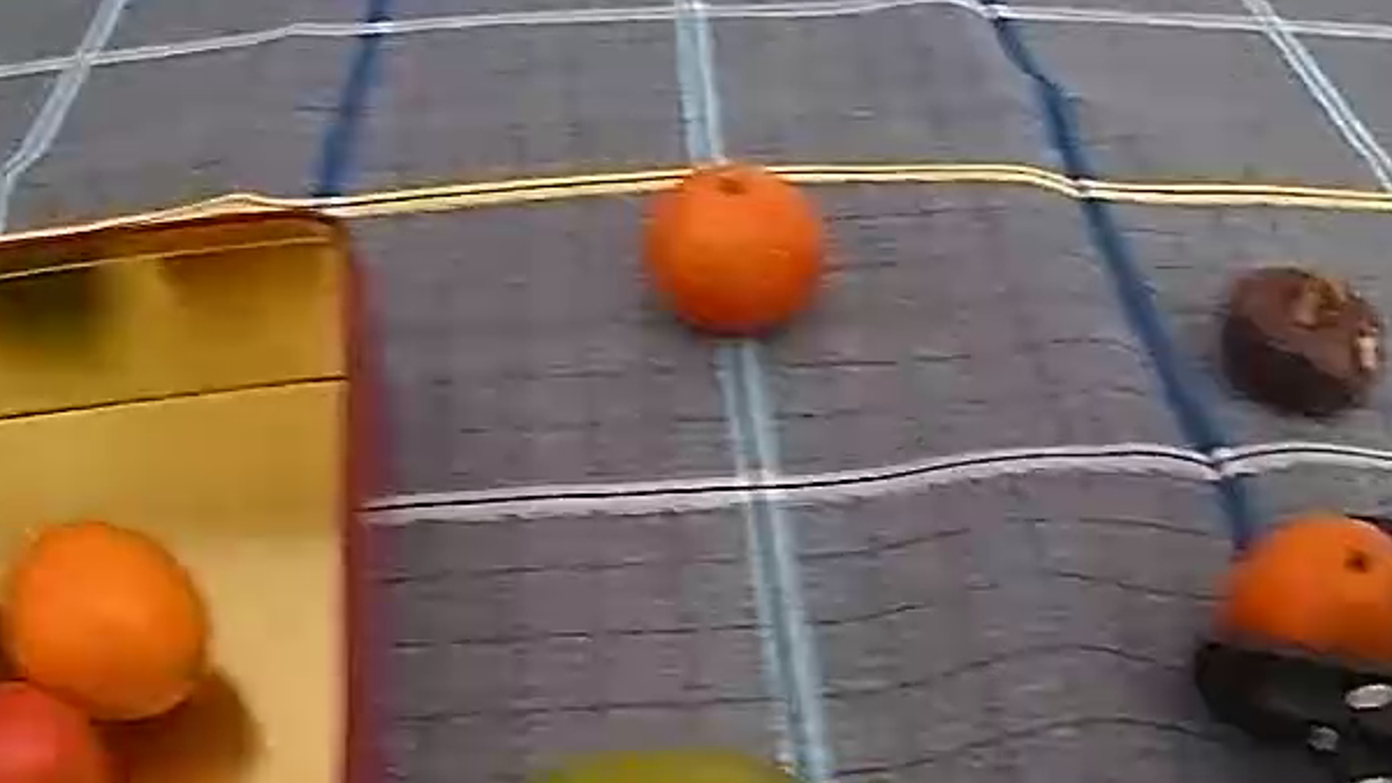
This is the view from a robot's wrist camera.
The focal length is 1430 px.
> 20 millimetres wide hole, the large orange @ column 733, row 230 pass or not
No
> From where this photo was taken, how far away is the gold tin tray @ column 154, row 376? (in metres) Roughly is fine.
0.30
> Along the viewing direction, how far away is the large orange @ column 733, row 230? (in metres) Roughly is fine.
0.32
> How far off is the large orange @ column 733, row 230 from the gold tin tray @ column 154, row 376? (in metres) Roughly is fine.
0.13
